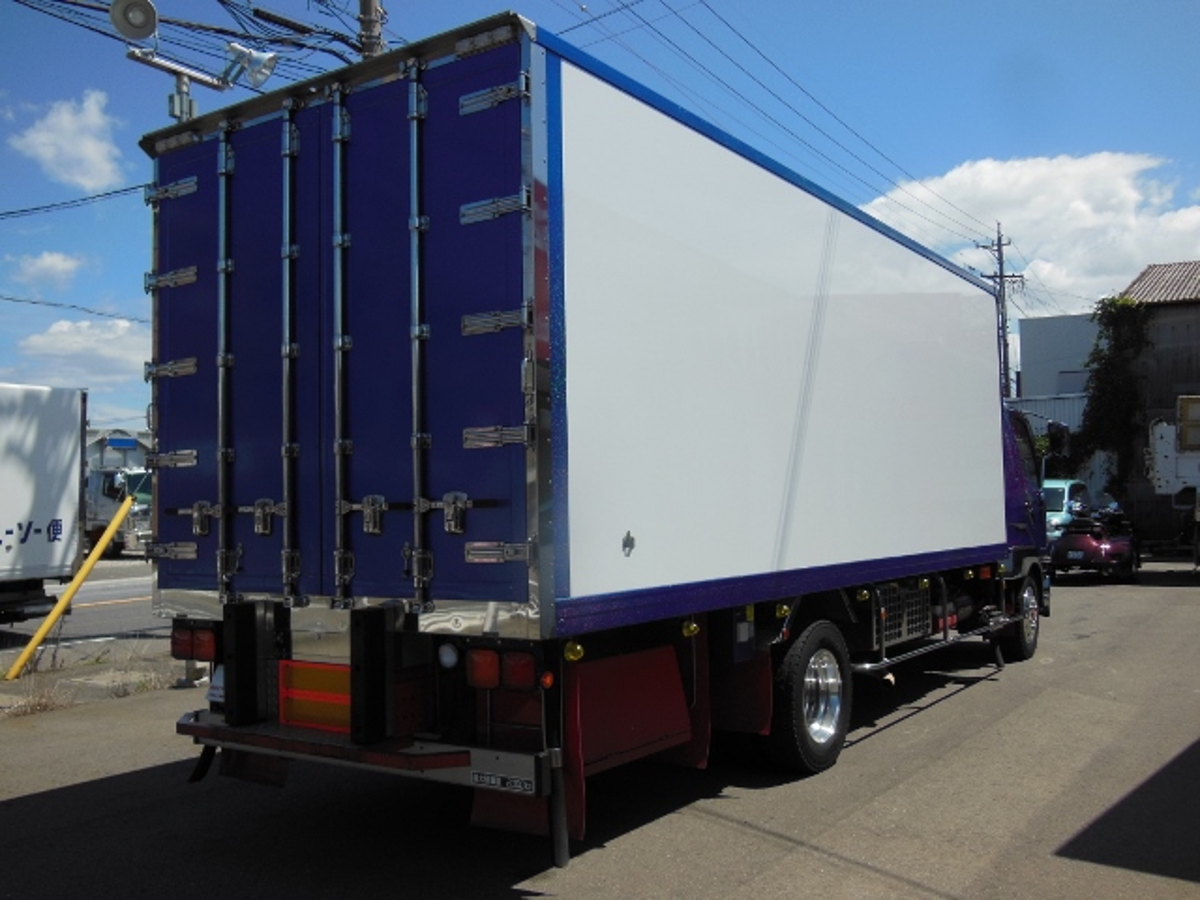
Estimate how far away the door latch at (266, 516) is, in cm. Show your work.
Edge pixels: (268, 498), (268, 535)
Actual span ≈ 16.6 cm
Apparent span = 535 - 498 = 37 px
Focal length ≈ 1180 px
Depth = focal length · actual span / apparent span = 1180 · 16.6 / 37 = 529.4 cm
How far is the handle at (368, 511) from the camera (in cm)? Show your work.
Edge pixels: (337, 508), (387, 508)
Actual span ≈ 21.3 cm
Apparent span = 387 - 337 = 50 px
Depth = focal length · actual span / apparent span = 1180 · 21.3 / 50 = 502.7 cm
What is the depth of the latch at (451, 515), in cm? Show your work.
Edge pixels: (413, 504), (473, 504)
Actual span ≈ 23.7 cm
Apparent span = 473 - 413 = 60 px
Depth = focal length · actual span / apparent span = 1180 · 23.7 / 60 = 466.1 cm
